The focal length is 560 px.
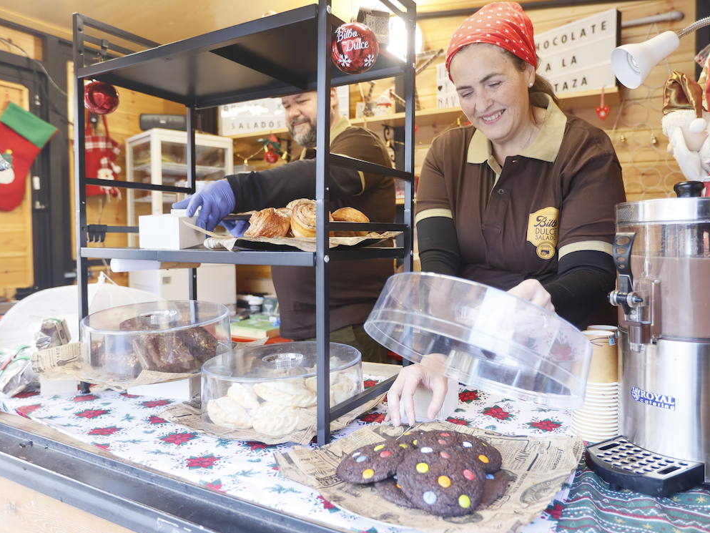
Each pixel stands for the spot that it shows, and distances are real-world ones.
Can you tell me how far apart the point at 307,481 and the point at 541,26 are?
310cm

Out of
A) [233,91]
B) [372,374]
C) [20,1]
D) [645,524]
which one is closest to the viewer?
[645,524]

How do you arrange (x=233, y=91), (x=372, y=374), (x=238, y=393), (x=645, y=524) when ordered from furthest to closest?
(x=233, y=91), (x=372, y=374), (x=238, y=393), (x=645, y=524)

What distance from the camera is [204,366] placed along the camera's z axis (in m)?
0.93

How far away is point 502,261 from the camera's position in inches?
62.0

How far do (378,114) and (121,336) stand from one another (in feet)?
8.46

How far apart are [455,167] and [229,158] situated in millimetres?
2788

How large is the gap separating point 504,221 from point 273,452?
98cm

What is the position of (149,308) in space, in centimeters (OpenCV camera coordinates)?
(-44, 9, 122)

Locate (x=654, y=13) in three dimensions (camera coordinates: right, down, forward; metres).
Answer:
(1.58, -1.33, 2.84)

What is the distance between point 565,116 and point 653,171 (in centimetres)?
168

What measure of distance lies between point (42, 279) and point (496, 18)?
145 inches

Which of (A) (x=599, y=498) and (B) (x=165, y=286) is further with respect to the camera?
(B) (x=165, y=286)

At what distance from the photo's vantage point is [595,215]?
1.32 metres

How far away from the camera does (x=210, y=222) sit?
3.84 ft

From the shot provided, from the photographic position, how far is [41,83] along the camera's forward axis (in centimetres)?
388

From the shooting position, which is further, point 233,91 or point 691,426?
point 233,91

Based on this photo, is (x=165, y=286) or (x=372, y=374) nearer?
(x=372, y=374)

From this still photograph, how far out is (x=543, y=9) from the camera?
307 centimetres

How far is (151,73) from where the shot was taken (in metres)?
1.21

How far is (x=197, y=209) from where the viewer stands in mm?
1149

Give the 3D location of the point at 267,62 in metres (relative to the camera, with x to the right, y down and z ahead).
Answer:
(-0.18, -0.43, 1.18)

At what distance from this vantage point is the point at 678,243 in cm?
68
